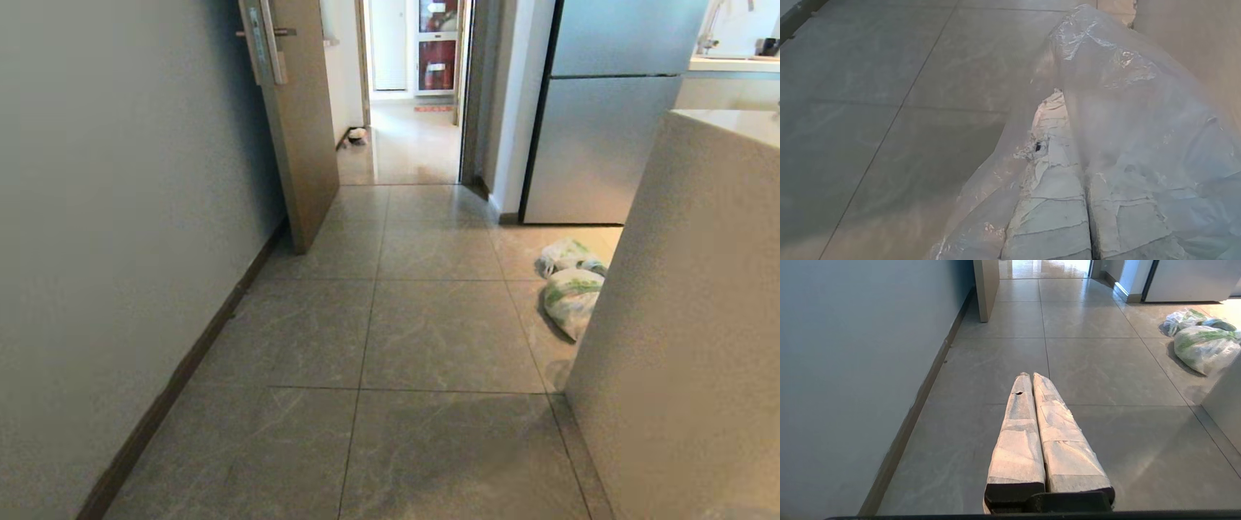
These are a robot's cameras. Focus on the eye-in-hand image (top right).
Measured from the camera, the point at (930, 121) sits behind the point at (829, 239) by 22 cm.
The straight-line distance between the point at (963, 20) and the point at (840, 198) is 84 cm.
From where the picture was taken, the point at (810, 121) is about 111 cm away.
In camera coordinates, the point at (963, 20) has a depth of 144 cm.
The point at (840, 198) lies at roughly 91 cm from the camera.
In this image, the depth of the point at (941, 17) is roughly 146 cm.
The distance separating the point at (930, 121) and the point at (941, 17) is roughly 60 cm.
